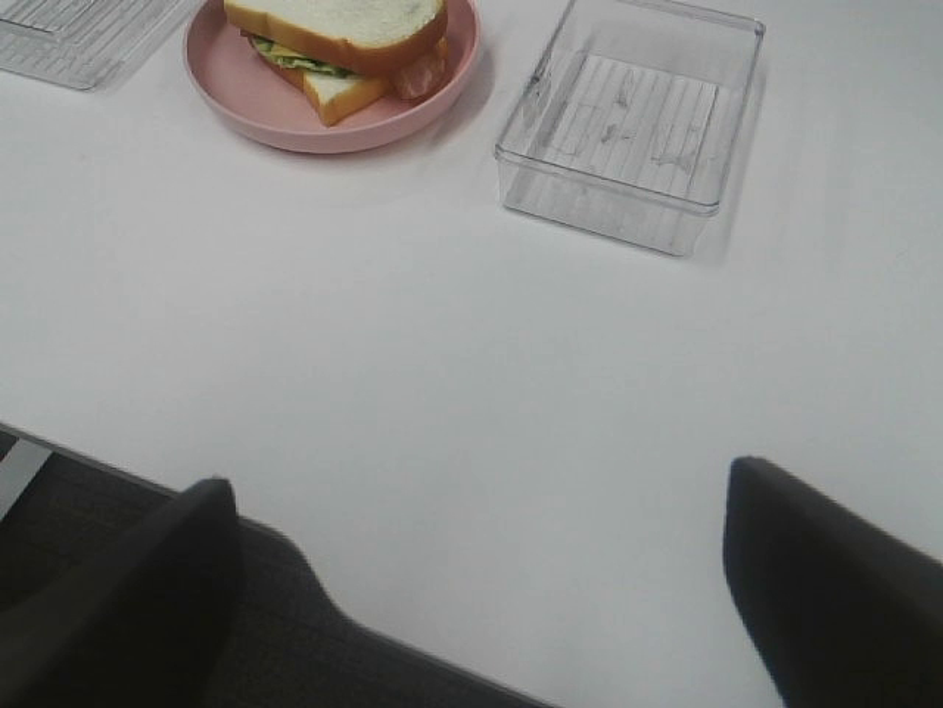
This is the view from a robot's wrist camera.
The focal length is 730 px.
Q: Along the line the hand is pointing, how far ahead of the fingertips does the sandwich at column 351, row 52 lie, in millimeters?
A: 405 mm
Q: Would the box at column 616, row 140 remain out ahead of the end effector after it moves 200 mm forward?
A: yes
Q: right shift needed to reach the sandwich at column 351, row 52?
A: no
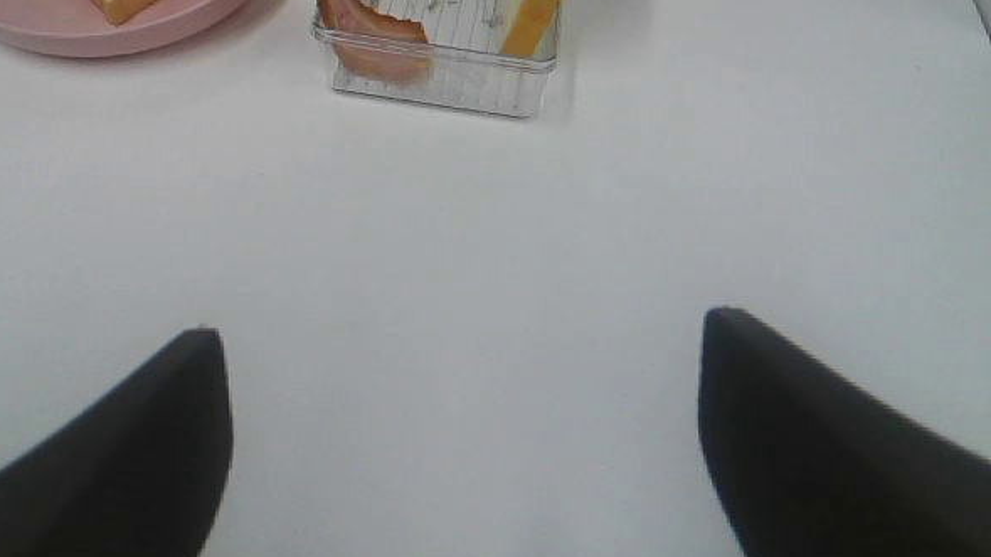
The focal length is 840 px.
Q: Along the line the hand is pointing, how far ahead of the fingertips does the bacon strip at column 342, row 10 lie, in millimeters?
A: 351 mm
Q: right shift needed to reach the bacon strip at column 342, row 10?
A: no
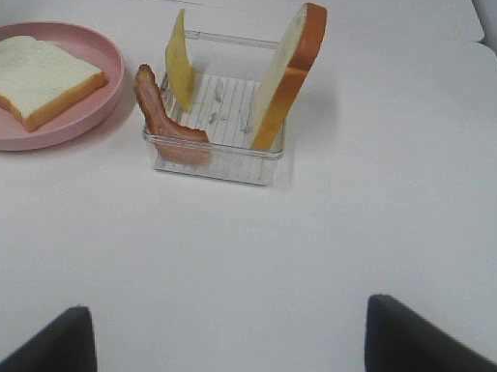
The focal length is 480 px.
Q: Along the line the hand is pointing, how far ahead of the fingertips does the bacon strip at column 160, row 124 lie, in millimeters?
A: 351 mm
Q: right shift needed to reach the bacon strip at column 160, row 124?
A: no
